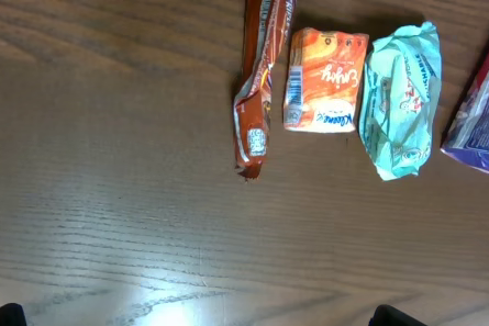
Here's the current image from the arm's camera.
Q: what sideways direction should the packet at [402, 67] move in to be centred in the image horizontally?
Options: right | left
A: left
Q: Would a person carrying the packet over to the long orange-brown snack wrapper have to move it toward the right or the left side of the photo?
Options: right | left
A: left
Q: Is the packet over 2 centimeters across?
Options: Yes | No
A: Yes
